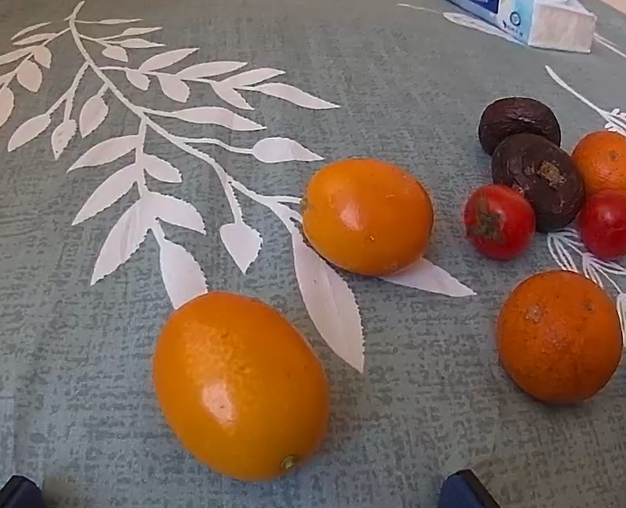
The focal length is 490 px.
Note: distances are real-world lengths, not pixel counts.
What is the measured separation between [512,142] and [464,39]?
0.187 meters

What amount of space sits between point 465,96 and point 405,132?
6.8 centimetres

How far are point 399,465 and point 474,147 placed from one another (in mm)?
165

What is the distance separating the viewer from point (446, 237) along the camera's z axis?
0.586 ft

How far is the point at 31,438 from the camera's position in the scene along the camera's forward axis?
0.341 feet

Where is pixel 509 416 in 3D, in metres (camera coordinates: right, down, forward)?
(0.058, 0.044, 0.126)

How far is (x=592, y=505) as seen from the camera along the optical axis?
10.7cm

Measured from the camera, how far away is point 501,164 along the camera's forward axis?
0.186 meters

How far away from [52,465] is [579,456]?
0.146 meters

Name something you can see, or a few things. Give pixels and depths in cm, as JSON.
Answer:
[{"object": "oval orange fruit", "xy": [240, 385], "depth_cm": 9.2}]

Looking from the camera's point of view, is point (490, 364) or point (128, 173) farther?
point (128, 173)

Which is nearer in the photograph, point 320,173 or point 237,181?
point 320,173

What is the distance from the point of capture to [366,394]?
127 millimetres

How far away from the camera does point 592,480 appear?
0.113 metres

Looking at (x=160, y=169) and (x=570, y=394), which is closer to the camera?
(x=570, y=394)

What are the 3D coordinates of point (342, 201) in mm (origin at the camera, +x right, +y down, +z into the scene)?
(9, -16, 144)

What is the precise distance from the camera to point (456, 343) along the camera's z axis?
0.144 m

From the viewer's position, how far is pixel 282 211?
177mm
